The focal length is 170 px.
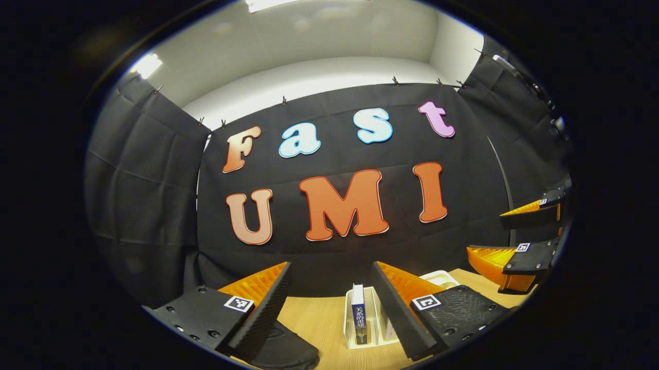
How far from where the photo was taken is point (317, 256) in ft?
2.222

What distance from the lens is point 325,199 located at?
2.275ft

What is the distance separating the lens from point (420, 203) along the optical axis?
636mm

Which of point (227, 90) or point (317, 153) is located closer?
point (317, 153)

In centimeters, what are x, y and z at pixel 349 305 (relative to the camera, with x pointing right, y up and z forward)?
(6.9, -42.1, 39.1)

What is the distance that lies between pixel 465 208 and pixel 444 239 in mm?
198

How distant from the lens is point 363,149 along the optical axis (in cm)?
71.4

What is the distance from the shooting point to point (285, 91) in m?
0.983

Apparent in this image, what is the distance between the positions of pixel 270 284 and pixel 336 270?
25.98 inches

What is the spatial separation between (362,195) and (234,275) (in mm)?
923

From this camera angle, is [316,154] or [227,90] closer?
[316,154]

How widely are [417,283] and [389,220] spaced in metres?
0.595

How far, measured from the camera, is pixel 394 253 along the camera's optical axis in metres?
0.626

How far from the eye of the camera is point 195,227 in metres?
0.838

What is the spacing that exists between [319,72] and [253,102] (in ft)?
2.118

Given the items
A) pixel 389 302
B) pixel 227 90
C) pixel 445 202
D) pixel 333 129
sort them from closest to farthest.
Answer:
pixel 389 302 → pixel 445 202 → pixel 333 129 → pixel 227 90

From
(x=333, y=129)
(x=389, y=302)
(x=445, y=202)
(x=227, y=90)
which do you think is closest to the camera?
(x=389, y=302)

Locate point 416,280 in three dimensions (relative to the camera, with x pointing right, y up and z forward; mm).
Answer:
(67, -80, 93)

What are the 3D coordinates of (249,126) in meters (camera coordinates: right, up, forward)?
(-0.512, 0.458, 0.924)

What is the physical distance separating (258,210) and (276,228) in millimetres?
142

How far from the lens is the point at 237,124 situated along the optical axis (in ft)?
3.171

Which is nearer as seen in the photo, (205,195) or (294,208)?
(294,208)

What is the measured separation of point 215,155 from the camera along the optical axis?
94.0 cm
